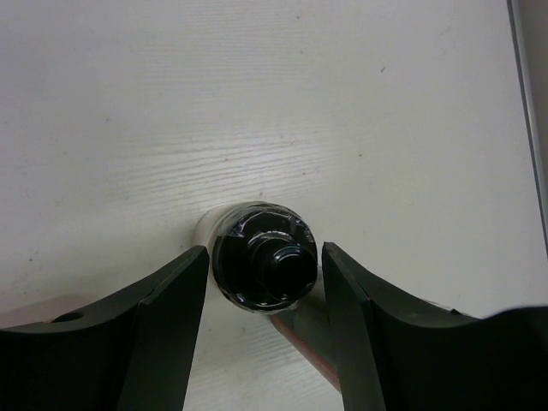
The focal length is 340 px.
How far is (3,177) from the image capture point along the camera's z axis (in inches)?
9.09

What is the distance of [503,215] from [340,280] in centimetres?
36.6

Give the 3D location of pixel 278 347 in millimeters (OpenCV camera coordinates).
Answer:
(3, 121, 292)

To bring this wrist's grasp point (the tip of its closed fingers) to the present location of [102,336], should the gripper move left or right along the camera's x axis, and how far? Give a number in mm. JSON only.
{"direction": "left", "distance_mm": 27}

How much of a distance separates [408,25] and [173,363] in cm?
37.8

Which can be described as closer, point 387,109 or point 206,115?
point 206,115

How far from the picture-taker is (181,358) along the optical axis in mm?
109

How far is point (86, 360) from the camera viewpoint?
0.056 m

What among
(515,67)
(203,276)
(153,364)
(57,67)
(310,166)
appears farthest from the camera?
(515,67)

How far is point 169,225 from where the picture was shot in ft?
0.870

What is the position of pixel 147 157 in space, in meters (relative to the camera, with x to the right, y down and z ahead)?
(-0.099, -0.039, 0.261)

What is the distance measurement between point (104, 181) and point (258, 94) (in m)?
0.143

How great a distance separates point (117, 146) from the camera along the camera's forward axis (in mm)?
254

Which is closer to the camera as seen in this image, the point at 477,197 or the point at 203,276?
the point at 203,276

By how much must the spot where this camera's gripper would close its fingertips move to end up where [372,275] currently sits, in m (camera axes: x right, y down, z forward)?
(0.034, 0.001, -0.046)

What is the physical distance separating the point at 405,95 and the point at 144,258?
29.1 cm

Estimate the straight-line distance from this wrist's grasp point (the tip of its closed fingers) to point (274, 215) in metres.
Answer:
0.029

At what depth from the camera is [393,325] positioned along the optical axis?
0.203 feet

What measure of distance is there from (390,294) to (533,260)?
1.366ft

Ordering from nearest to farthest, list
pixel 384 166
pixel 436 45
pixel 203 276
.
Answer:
pixel 203 276 < pixel 384 166 < pixel 436 45

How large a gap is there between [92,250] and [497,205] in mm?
412

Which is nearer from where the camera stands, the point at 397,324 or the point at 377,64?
the point at 397,324

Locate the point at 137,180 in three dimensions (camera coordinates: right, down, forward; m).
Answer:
(-0.106, -0.022, 0.258)

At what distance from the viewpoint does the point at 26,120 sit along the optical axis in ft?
0.774

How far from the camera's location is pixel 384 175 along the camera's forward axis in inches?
12.99

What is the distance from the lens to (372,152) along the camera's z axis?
326 millimetres

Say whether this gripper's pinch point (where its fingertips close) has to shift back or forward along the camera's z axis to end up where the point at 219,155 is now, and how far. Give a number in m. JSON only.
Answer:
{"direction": "forward", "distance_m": 0.130}
